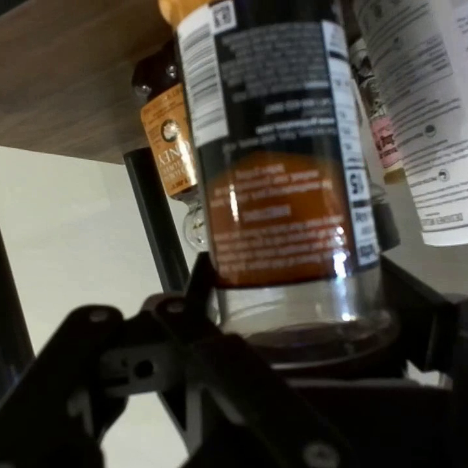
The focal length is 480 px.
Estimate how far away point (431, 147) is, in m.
0.235
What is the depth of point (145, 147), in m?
0.455
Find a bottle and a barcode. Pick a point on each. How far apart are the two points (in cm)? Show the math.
Bottle: at (294, 247), depth ≈ 12.6 cm
Barcode: at (199, 54), depth ≈ 13.2 cm
Gap in the image plane ≈ 5.9 cm
Depth gap = 13.2 − 12.6 = 0.6 cm
Distance = √(gap in the image plane² + depth gap²) = √(5.9² + 0.6²) = 5.9 cm
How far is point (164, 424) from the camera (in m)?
0.632
